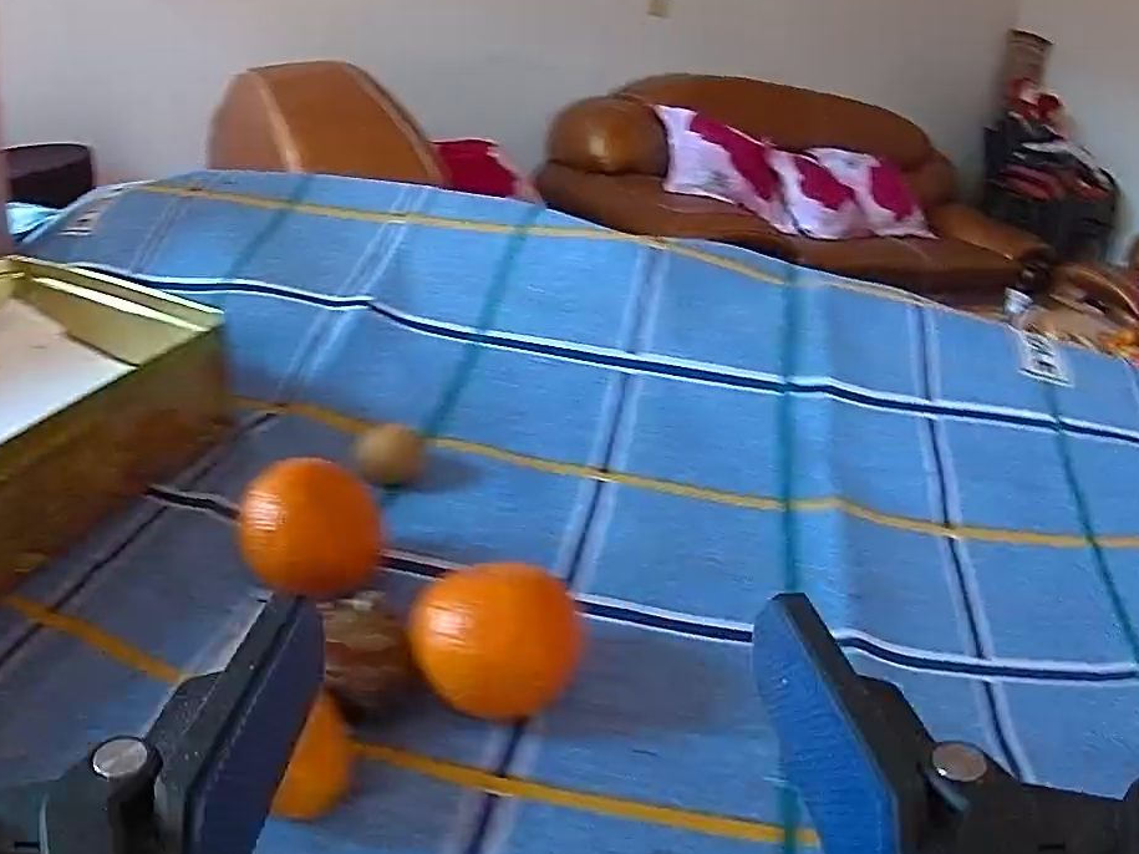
Input: Splitting the photo down the middle, which half would be wrong to throw away if the small tan round fruit at (x=390, y=453) is needed, left or right?
Output: Left.
Input: Taking image rows numbered from the top, is the row of the small round orange at (x=494, y=634) minus the row of the small tan round fruit at (x=390, y=453) negative or positive?
Output: Positive.
